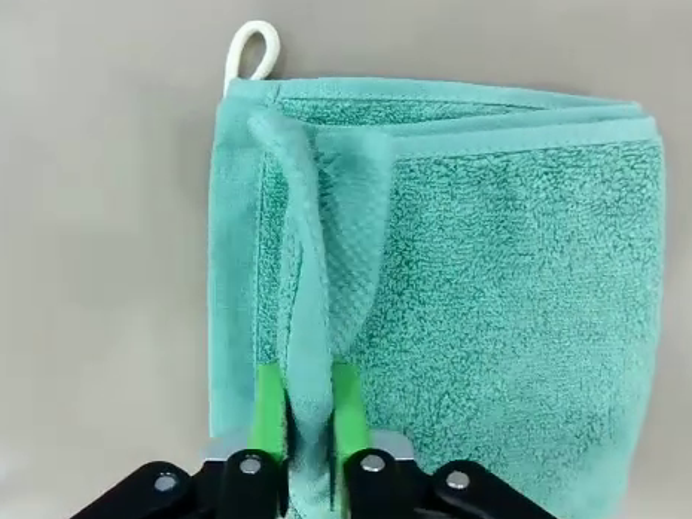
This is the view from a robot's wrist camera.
Range to pixel <564, 296> in inches?
Roughly 6.6 inches
Estimate how far from the lens pixel <30, 158> is. Use inches.
Roughly 7.8 inches
Tell me the distance from the viewpoint to pixel <619, 37>. Use inches.
Roughly 6.9 inches
Can you tell me which is farther away, pixel <576, 174> or pixel <378, 64>?
Pixel <378, 64>
How far is pixel <619, 37> located from pixel <564, 296> in inches?
Roughly 4.0 inches
I need to know if pixel <234, 104> is closer than 10 inches to the camera. (yes/no)
Yes
